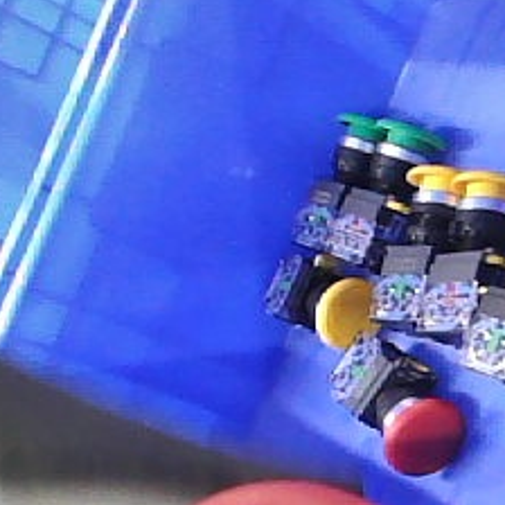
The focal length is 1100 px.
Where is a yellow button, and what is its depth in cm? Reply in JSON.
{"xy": [341, 316], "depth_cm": 52.7}
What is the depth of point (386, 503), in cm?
48.7
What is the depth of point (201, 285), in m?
0.591
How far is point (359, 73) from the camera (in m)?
0.592
